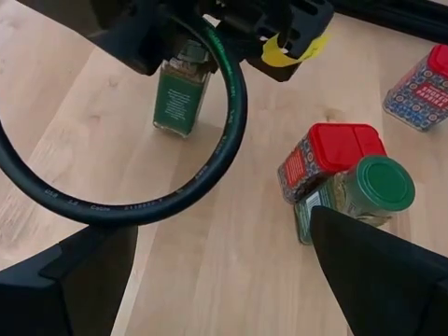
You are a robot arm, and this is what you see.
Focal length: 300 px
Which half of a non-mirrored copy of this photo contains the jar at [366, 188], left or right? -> right
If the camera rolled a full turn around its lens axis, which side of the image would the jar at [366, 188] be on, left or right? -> right
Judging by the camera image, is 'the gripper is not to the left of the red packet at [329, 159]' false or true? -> false
